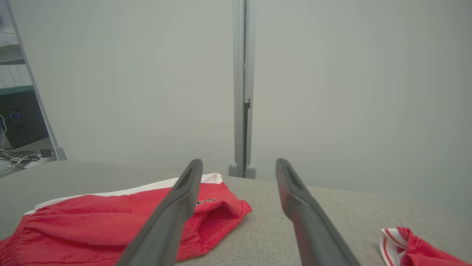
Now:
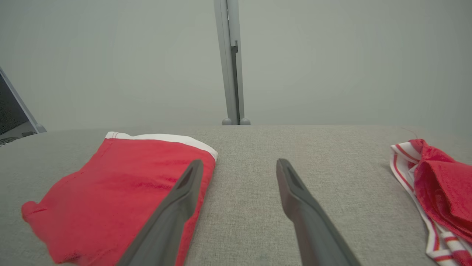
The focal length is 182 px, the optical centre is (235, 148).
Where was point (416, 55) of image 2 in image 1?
[416, 126]
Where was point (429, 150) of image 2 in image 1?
[414, 240]
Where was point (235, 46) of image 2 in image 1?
[248, 103]
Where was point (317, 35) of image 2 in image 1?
[322, 101]
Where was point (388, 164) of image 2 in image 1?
[378, 245]
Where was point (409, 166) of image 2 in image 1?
[398, 251]
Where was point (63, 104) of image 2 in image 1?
[86, 132]
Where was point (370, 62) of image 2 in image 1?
[371, 128]
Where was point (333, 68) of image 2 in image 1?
[336, 130]
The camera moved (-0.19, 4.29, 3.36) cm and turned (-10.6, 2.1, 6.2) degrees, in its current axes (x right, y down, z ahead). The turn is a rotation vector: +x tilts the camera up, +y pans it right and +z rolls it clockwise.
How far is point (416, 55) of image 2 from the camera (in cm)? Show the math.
In image 1: (416, 126)
Lens distortion: too large to triangulate
Depth ≈ 50.7 cm
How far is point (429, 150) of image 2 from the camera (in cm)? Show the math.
In image 1: (414, 240)
Lens distortion: too large to triangulate
Depth ≈ 18.9 cm
